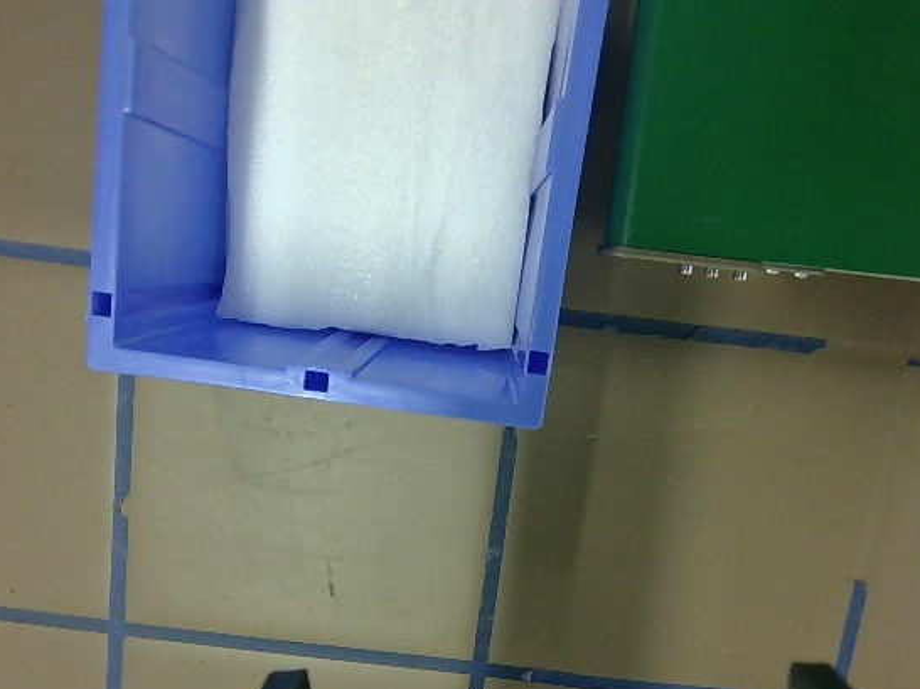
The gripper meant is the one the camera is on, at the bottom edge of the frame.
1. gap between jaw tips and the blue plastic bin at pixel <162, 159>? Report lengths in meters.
0.304
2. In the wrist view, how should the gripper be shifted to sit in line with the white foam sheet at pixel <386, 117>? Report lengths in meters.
left by 0.064, up by 0.185
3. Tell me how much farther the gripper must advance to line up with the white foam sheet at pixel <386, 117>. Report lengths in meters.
0.279
